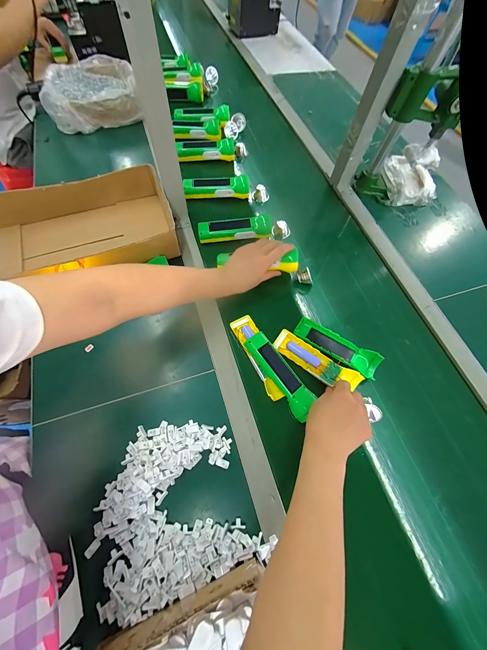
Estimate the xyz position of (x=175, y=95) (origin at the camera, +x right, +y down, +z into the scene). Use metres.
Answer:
(-0.214, -0.723, 0.781)

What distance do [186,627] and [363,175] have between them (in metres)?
0.882

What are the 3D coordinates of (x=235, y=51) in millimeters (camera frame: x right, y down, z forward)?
(-31, -1097, 995)

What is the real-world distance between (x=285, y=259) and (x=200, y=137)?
0.497 meters

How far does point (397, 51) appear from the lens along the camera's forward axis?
0.424m

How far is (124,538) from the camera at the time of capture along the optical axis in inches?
13.13

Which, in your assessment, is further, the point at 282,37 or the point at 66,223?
the point at 282,37

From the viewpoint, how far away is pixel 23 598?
196mm

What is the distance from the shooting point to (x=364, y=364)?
0.460m

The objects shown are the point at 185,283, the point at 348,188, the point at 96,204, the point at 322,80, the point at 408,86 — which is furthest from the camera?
the point at 322,80

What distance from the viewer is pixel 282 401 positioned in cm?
42.8

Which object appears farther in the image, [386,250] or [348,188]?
[348,188]

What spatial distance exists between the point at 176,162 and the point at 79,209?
0.814 ft

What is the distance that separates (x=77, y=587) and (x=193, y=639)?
0.506 feet

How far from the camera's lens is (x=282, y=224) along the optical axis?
1.874 feet

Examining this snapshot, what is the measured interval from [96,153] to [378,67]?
73.3 cm

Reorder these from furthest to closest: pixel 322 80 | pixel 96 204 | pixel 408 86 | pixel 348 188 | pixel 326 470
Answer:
pixel 322 80 > pixel 348 188 > pixel 96 204 > pixel 408 86 > pixel 326 470

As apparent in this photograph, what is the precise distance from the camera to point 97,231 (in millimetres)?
591

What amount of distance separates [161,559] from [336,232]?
873mm

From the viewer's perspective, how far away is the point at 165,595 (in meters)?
0.310

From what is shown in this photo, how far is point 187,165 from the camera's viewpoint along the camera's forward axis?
0.683 m

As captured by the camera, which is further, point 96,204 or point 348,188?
point 348,188

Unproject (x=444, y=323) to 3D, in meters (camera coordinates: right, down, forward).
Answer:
(0.410, -0.004, 0.505)
